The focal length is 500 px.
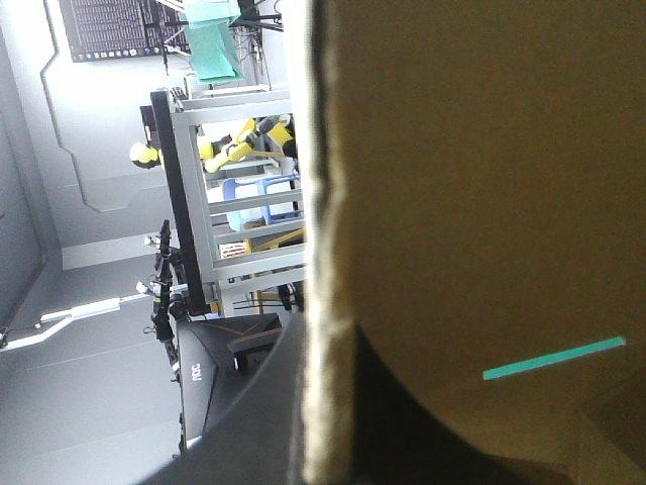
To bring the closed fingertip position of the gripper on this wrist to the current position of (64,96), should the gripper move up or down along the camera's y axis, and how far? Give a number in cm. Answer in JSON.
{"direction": "up", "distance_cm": 101.2}

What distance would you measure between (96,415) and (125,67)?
2.659 meters

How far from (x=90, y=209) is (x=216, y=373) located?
11.665 feet

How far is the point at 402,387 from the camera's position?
0.084 m

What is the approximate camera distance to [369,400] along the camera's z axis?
0.258 ft

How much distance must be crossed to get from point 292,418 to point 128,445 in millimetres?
3289

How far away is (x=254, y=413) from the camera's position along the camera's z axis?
75 mm

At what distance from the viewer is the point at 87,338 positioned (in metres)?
3.644

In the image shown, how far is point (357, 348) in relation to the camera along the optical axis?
0.315ft

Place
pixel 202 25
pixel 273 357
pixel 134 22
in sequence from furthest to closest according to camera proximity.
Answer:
1. pixel 134 22
2. pixel 202 25
3. pixel 273 357

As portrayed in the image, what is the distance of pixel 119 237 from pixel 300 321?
15.661 ft

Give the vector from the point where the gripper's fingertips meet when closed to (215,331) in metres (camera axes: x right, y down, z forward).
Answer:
(-0.306, 0.306, 1.355)

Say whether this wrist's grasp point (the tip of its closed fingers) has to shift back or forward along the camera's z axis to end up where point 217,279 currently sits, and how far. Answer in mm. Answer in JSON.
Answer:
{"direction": "forward", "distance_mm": 1496}

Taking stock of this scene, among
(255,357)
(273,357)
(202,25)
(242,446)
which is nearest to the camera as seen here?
(242,446)

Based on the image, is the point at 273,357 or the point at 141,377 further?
the point at 141,377

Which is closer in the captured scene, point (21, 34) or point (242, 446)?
point (242, 446)

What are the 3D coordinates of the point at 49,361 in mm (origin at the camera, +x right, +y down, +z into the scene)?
(-1843, 986, 3460)

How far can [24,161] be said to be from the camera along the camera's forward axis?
4.137m

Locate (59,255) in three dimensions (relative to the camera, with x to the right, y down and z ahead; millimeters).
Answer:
(-2274, 329, 4411)

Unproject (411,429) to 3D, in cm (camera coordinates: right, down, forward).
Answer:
(1.3, 3.0, 7.1)

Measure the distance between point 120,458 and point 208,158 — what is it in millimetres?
1781

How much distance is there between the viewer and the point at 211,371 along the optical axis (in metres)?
1.342

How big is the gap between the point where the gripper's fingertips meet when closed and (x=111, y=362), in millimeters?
3745

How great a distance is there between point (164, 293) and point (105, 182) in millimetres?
3036

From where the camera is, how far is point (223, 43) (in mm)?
2946

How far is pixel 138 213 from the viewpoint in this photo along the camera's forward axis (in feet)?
14.765
